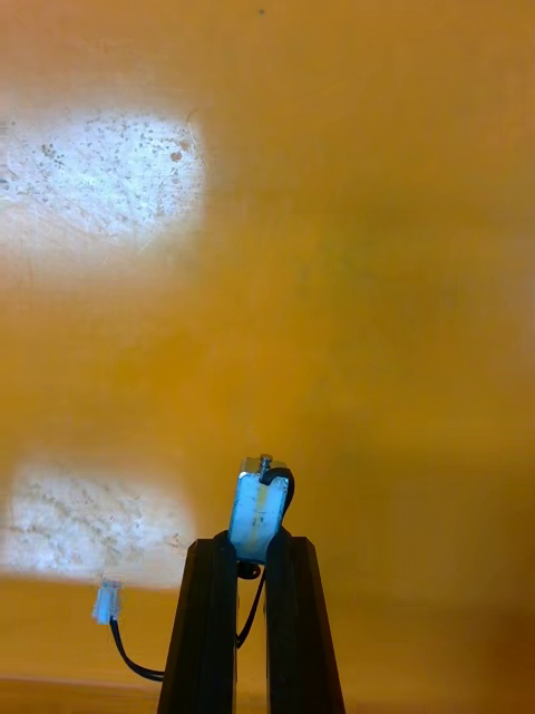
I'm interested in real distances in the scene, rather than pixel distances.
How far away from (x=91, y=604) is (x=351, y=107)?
204mm

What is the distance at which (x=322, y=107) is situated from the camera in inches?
5.14

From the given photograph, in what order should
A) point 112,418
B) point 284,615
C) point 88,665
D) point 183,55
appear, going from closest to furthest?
point 284,615
point 183,55
point 112,418
point 88,665

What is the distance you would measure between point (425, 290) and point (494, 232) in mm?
28

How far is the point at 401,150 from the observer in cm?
13.3

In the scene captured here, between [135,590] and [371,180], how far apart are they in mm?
174

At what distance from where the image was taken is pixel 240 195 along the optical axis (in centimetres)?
13.7

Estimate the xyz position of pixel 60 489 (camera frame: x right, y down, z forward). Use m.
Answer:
(-0.073, 0.053, 0.162)

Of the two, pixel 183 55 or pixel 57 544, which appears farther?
pixel 57 544

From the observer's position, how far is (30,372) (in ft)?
0.496

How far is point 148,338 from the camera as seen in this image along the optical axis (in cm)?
14.8

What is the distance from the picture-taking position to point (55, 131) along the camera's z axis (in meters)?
0.133

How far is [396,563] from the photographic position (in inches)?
6.61

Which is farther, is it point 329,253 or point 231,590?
point 329,253

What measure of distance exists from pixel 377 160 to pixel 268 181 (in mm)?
34

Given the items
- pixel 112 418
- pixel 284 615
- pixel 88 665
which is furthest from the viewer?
pixel 88 665

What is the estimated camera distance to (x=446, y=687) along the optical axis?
0.182 m

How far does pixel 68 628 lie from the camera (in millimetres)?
178

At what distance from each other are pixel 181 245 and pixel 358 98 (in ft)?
0.228

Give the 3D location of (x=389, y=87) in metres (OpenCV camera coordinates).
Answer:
(0.039, -0.077, 0.129)

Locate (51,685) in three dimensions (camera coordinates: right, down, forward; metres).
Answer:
(-0.087, 0.144, 0.183)

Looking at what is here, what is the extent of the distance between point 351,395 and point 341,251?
0.161 feet

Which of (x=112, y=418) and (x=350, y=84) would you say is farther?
(x=112, y=418)
